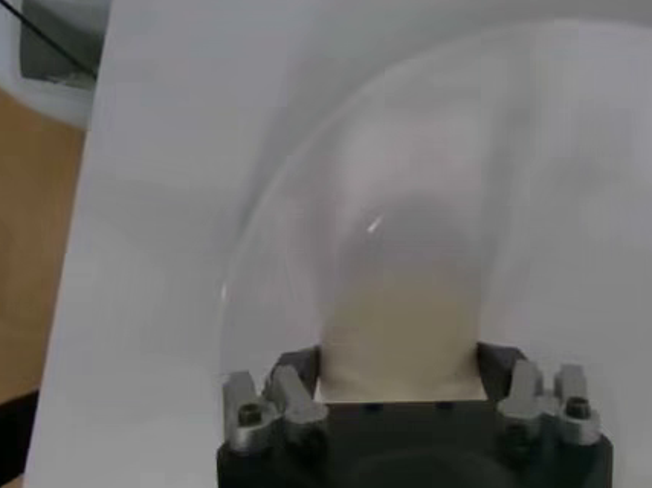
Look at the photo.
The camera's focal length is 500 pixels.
Input: What's the distance to the bun seen at (403, 327) from the camera position in metres?
Output: 0.225 m
Input: How far is the point at (335, 153) from where the picture was taken in metres?
Output: 0.229 m
Input: Where along the depth axis is the point at (545, 142), counting from the camera in metres?
Output: 0.225 m
Input: What's the camera's distance to the point at (49, 154) in metres?
Output: 1.097 m
Input: is the point at (498, 130) closer than 0.4 m to the camera
(yes/no)
Output: yes
